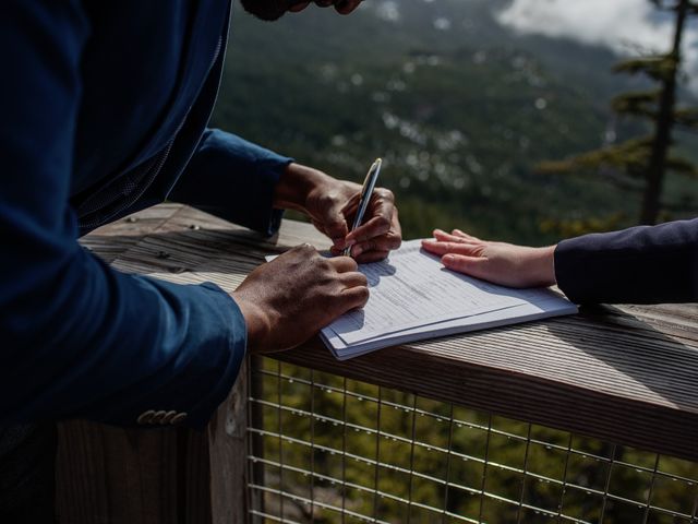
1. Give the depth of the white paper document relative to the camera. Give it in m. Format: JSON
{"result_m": 1.044}
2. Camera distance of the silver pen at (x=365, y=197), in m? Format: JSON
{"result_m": 1.221}
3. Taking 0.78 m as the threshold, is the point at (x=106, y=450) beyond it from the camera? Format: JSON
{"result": true}
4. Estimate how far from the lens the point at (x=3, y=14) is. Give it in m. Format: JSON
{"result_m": 0.741}
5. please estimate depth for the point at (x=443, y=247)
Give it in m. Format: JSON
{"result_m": 1.187}
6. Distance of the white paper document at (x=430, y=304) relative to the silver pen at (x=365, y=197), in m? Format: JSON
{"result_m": 0.221}
